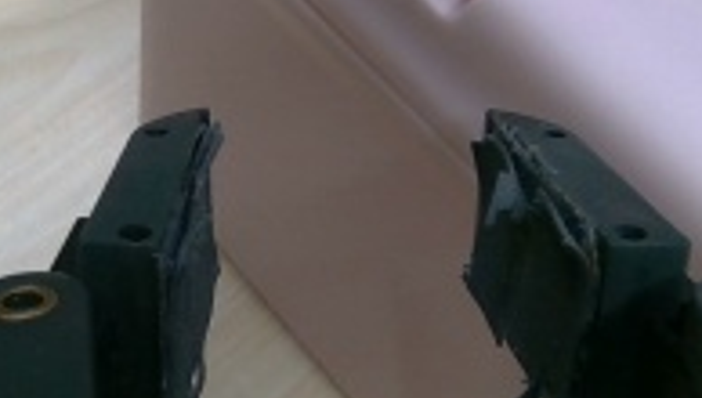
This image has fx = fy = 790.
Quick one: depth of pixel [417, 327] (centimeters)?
17.4 cm

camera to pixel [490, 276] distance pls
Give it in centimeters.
9.9 cm

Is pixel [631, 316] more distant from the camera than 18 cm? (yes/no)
no

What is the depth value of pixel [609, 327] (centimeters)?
8.0 cm

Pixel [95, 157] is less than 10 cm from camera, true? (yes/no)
no

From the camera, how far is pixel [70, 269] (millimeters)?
77 mm

